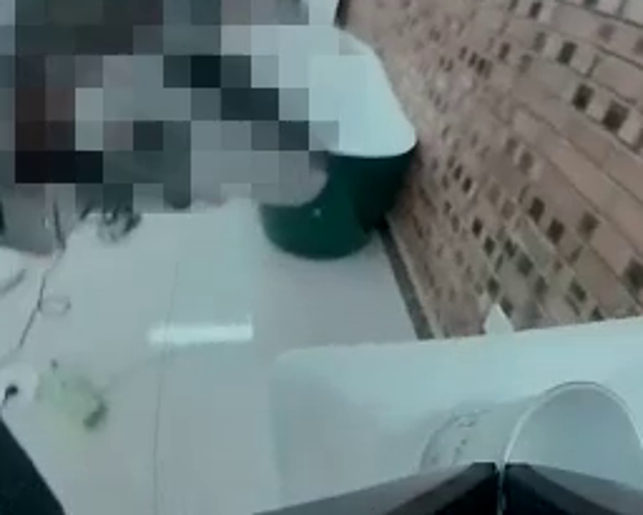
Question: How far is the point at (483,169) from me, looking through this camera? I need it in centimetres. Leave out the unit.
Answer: 88.6

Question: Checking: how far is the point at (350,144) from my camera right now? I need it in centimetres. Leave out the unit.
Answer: 124.8

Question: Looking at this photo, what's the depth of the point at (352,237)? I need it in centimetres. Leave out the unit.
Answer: 153.5

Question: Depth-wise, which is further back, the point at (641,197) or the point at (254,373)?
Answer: point at (254,373)

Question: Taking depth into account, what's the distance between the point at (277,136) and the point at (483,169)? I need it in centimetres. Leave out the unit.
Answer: 85.2

